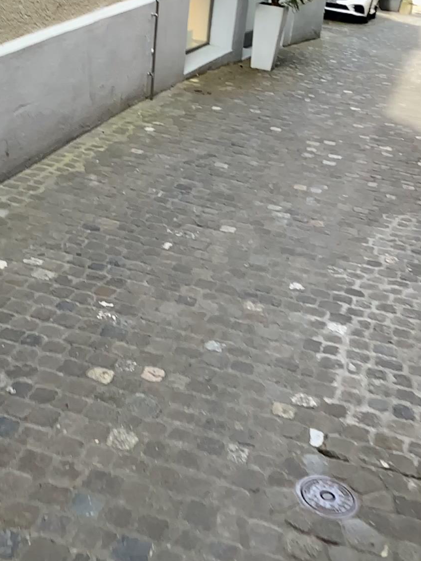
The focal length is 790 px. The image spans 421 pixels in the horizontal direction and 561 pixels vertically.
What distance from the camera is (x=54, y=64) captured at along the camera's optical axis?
460 centimetres

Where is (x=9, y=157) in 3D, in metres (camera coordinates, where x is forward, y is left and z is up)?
(4.26, 1.09, 0.67)

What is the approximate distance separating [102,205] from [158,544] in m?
2.44

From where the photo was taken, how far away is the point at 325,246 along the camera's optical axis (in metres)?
4.12

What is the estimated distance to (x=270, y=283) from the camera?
142 inches

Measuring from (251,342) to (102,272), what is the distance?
784 mm

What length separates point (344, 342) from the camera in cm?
320

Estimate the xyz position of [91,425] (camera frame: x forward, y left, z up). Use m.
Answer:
(2.48, 0.37, -0.45)

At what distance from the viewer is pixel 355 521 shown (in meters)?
2.26

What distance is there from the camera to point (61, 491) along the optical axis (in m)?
2.18

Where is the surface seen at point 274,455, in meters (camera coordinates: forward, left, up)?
(2.49, -0.20, -0.54)

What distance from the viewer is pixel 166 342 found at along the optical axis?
301cm

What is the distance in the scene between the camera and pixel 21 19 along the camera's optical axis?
4091mm

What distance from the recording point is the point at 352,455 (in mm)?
2543
